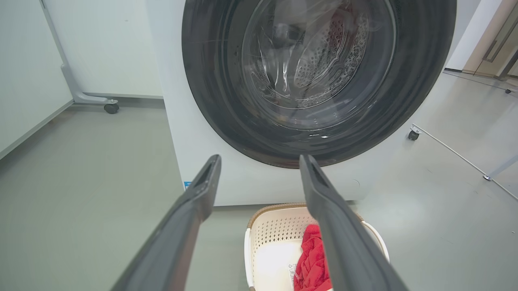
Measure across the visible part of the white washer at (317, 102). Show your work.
Real span ≈ 56.8 cm
Endpoints: (165, 102), (421, 102)
Apparent span = 421 − 165 = 256 px
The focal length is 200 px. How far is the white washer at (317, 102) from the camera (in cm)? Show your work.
Distance from the camera = focal length × real span / apparent span = 200 × 56.8 / 256 = 44.4 cm
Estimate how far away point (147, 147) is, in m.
0.879
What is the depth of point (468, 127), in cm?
146.9
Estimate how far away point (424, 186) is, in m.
0.889
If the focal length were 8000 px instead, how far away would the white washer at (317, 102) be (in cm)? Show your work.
Distance from the camera = focal length × real span / apparent span = 8000 × 56.8 / 256 = 1775.0 cm
